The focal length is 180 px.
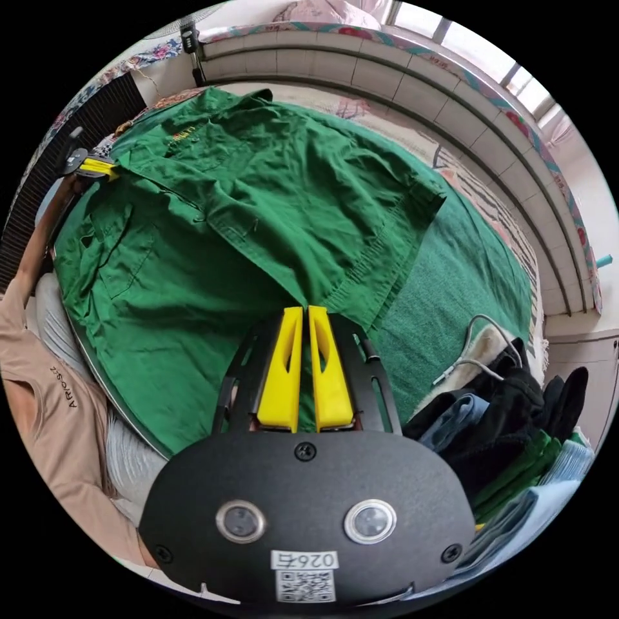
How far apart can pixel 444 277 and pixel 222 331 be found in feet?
1.34

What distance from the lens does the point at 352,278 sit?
269mm

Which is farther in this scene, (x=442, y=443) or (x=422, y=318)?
(x=422, y=318)

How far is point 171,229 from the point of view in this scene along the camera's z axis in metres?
0.25

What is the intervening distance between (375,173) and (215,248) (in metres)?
0.33

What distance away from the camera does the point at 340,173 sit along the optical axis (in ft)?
0.89

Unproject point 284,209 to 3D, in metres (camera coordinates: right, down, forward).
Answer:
(-0.045, -0.176, 0.272)

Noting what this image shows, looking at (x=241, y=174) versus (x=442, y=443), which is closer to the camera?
(x=442, y=443)

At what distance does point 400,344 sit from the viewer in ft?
0.91

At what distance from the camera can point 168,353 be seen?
240 millimetres

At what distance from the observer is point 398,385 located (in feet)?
0.89

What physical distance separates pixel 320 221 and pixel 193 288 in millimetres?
229

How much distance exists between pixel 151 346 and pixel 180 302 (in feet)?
0.35

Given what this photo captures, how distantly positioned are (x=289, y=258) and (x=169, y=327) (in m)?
0.22

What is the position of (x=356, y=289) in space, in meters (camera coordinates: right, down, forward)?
(0.070, -0.039, 0.269)

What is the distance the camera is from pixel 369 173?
0.938 feet

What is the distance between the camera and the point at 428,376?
0.28 meters

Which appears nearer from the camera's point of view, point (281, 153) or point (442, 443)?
point (442, 443)

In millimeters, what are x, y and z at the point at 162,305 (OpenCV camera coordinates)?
(-243, -16, 237)

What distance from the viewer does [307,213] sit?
27.5 centimetres

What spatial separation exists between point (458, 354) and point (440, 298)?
120 mm
